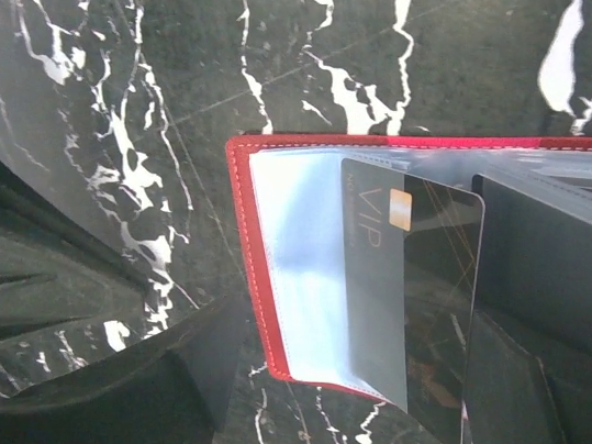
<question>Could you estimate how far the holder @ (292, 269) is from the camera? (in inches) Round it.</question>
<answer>7</answer>
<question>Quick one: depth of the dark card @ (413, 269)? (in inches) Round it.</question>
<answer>5</answer>
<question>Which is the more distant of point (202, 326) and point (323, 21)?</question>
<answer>point (323, 21)</answer>
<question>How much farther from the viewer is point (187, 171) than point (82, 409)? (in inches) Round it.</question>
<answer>5</answer>
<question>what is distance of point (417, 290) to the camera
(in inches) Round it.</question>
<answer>5</answer>
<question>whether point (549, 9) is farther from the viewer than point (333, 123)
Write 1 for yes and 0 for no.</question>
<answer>0</answer>
